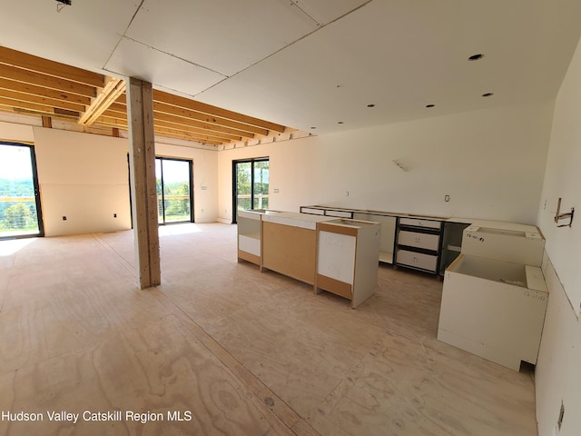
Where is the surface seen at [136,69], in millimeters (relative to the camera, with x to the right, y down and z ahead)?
(-1701, -1640, 2611)

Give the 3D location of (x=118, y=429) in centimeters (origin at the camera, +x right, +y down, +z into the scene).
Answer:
(-95, 117, 131)

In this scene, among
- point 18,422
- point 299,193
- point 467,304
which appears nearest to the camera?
point 18,422

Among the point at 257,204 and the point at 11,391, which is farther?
the point at 257,204

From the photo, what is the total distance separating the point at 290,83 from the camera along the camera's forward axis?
284 centimetres

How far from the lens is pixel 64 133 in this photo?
18.8 ft

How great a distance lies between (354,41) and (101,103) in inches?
180

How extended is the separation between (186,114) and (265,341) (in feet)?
15.4

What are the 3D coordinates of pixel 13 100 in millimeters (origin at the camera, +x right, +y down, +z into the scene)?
(-5154, -2185, 4391)

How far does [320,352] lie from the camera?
6.43 ft

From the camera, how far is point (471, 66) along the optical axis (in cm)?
229

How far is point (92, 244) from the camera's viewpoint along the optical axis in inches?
202

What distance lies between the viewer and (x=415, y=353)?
1.99 meters

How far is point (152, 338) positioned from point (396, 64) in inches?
135

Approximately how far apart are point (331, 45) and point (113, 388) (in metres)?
3.08

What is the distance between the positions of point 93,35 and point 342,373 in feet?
11.2

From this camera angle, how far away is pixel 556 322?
1.38 metres

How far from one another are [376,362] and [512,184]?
11.2 feet

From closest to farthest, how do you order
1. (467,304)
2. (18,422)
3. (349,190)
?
(18,422)
(467,304)
(349,190)

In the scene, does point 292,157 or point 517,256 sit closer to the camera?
point 517,256

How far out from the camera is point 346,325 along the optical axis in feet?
7.76

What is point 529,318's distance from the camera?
5.82ft

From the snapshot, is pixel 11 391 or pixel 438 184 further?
pixel 438 184
